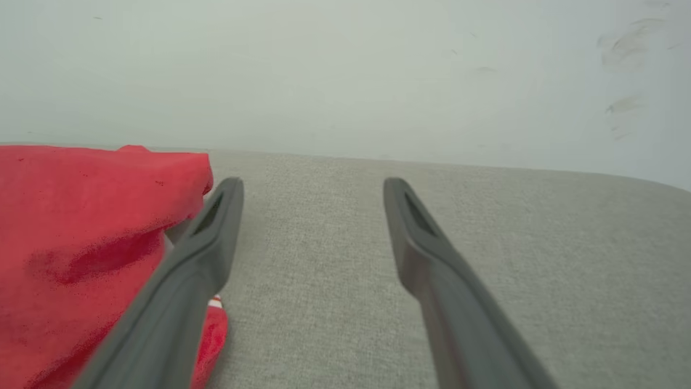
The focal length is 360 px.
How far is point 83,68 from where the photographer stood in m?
0.607

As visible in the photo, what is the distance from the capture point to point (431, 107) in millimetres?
584

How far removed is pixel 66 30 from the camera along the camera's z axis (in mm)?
571

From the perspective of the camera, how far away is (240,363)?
0.666ft

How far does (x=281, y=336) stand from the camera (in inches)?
8.59

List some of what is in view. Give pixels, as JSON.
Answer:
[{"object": "garment", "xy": [28, 238]}]

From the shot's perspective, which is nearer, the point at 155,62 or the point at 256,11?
the point at 256,11

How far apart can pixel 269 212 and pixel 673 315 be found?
0.985ft

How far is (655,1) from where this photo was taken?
0.473 metres

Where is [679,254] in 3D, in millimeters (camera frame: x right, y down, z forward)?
(266, 48, 300)

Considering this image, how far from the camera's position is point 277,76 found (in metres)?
0.580

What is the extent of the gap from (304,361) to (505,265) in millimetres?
164

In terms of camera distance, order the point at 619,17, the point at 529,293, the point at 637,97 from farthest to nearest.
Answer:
the point at 637,97, the point at 619,17, the point at 529,293

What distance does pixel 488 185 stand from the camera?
0.380 metres

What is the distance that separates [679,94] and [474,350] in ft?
2.244

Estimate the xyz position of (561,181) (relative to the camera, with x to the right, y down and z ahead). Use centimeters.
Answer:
(23.2, -1.5, 40.2)

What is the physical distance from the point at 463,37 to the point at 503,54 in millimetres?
64
